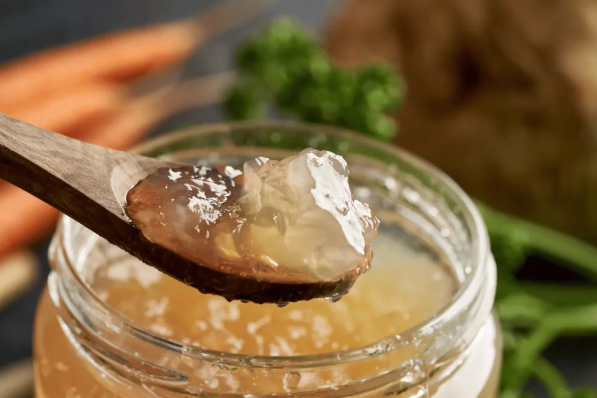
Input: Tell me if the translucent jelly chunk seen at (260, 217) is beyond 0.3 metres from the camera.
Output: No.
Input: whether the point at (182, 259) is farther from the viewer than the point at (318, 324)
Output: No.
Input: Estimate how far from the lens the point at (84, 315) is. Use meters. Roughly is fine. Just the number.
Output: 0.20
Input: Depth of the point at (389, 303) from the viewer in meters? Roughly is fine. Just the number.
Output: 0.22
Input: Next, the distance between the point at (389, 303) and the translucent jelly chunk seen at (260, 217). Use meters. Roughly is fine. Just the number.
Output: 0.05
